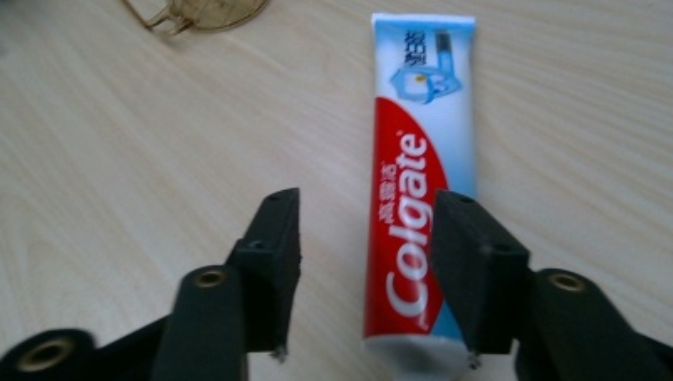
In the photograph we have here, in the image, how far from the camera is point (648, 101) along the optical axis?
0.17 meters

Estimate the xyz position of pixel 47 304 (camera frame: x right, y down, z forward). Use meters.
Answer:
(-0.128, 0.050, 0.158)

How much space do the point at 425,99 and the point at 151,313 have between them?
149 mm

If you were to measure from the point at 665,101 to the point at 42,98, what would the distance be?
351 mm

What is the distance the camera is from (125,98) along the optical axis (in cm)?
22.1

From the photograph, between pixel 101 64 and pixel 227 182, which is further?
pixel 101 64

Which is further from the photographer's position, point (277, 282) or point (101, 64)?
point (101, 64)

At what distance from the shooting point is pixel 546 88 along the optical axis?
0.609 ft

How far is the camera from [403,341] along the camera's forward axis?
0.379ft

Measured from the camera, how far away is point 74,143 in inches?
8.13

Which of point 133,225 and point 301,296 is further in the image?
point 133,225

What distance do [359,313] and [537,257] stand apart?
0.07 metres

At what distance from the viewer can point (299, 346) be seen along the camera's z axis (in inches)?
5.42

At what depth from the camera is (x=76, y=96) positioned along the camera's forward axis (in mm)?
228

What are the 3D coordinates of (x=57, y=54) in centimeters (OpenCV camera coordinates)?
(-19.8, -9.7, 25.4)

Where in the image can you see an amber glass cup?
(210, 5)

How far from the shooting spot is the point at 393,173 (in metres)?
0.14
